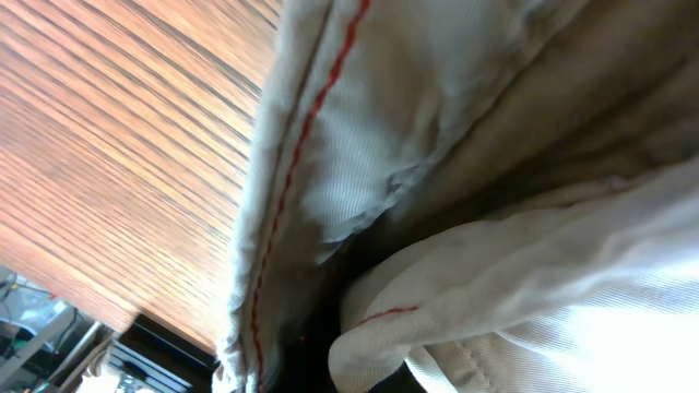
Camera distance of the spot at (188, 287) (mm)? about 177 millimeters
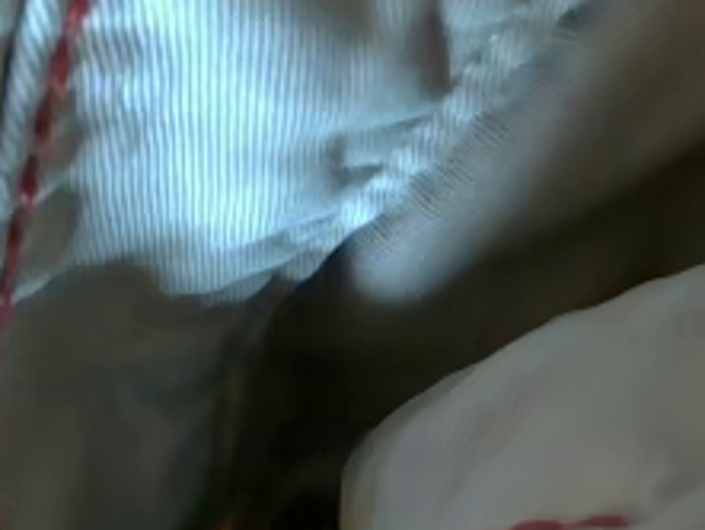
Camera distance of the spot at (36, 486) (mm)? about 102 millimeters
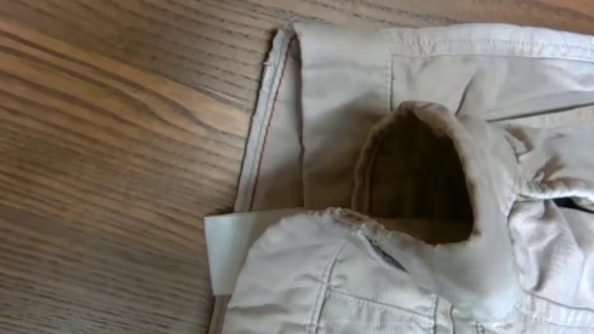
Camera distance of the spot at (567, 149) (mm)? about 231 millimeters
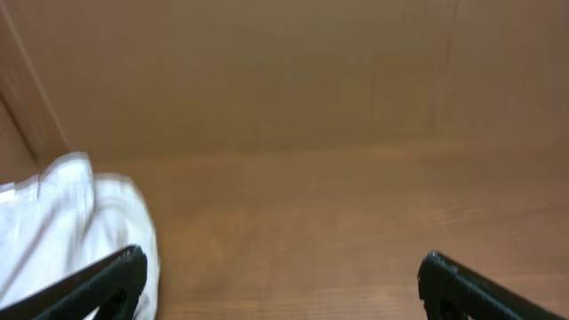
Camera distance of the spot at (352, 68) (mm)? about 575 millimeters
